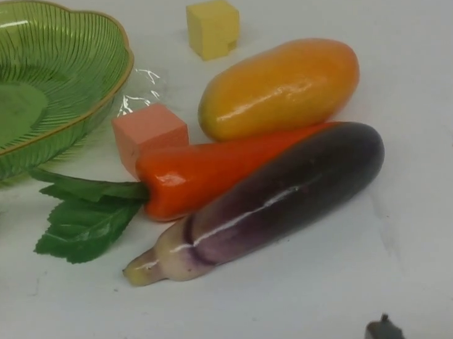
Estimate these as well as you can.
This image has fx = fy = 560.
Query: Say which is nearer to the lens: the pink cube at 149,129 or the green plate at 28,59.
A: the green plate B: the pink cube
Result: B
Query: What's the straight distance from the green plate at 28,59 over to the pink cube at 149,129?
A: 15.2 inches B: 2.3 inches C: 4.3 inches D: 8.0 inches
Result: D
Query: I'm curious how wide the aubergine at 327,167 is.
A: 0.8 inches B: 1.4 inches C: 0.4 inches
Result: B
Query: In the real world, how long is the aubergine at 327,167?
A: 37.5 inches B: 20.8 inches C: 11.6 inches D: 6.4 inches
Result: D
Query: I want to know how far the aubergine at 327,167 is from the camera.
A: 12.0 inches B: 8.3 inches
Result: A
